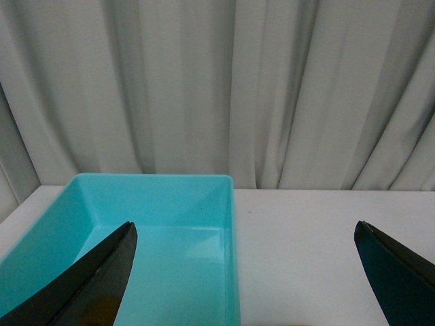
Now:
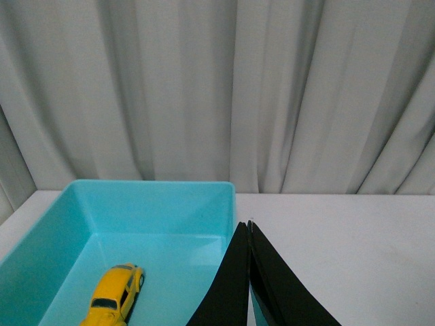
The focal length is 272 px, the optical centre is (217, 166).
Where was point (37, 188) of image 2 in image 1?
[41, 183]
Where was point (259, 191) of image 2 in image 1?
[257, 186]
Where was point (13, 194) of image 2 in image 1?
[18, 188]
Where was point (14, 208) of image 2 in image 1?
[19, 202]
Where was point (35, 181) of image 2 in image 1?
[39, 176]
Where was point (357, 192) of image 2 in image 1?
[351, 188]
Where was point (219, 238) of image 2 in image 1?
[218, 230]
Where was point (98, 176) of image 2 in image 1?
[100, 171]
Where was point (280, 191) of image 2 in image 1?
[277, 187]
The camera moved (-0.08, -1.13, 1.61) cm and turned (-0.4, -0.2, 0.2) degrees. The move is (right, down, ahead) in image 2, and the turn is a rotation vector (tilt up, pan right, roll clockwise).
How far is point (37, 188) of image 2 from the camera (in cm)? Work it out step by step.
Match in image 1: (41, 183)
Lens distortion: small
Corrected for the turn = (41, 183) rotated by (0.4, 0.2, -0.2) degrees = (42, 182)
Parallax in y = 182 - 188 = -6 px, too small to triangulate
Depth by eye: about 54.1 cm
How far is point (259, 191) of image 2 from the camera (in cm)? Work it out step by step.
Match in image 1: (257, 186)
Lens distortion: small
Corrected for the turn = (257, 186) rotated by (0.4, 0.2, -0.2) degrees = (258, 184)
Parallax in y = 184 - 191 = -7 px, too small to triangulate
Depth by eye: about 54.4 cm
